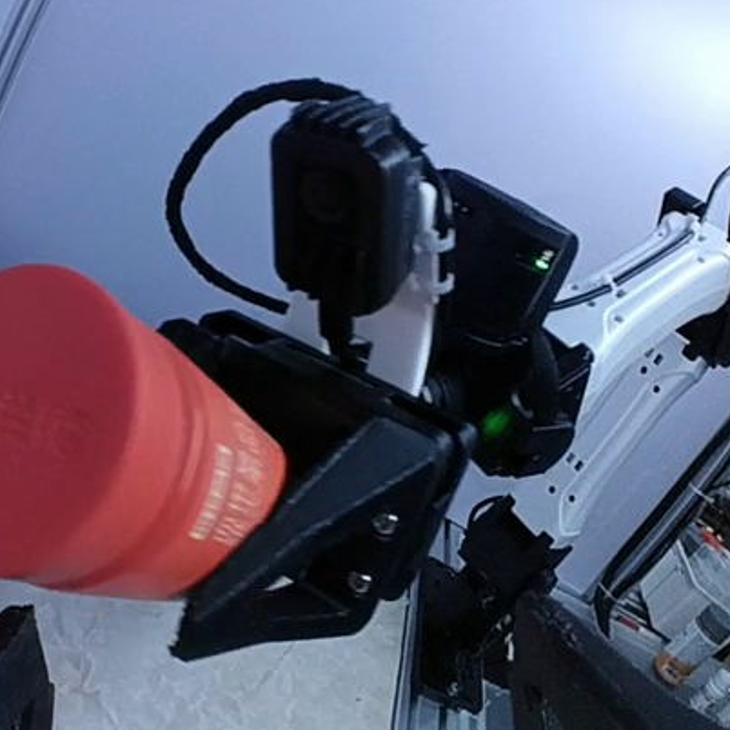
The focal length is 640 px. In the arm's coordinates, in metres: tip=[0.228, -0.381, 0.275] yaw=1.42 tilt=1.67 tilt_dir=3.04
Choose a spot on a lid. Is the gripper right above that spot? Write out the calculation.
Lid: at (33, 422)
Going straight down, the gripper lands: below the picture
Error right in the picture: about -0.048 m
Error up in the picture: about 0.002 m
Picture right, in the arm's axes = (cos(yaw), sin(yaw)) = (cos(1.42), sin(1.42)) = (0.150, 0.989)
Picture up, in the arm's axes = (-sin(yaw), cos(yaw)) = (-0.989, 0.150)
Move = error right * picture right + error up * picture up = -0.048 * (0.150, 0.989) + 0.002 * (-0.989, 0.150) = (-0.009, -0.047) m
Goal = tip + move = (0.228, -0.381) + (-0.009, -0.047) = (0.219, -0.428) m
Distance to move = sqrt((-0.009)^2 + (-0.047)^2) = 0.048 m
Lined up (within 0.02 m)? 0.048 >= 0.02, so no
